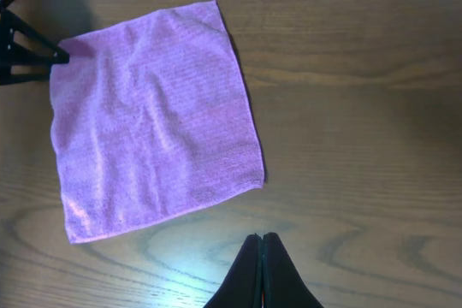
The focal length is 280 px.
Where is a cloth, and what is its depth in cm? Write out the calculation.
Position in the image: (155, 141)
Edges: (53, 146), (245, 92)
Apparent size = sqrt((245 - 53)**2 + (146 - 92)**2) = 199 px
Actual size ~ 29.3 cm
Depth = focal length * actual size / apparent size = 280 * 29.3 / 199 = 41.2 cm
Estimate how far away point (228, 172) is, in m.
0.359
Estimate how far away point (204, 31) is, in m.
0.400
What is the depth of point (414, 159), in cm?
33.2
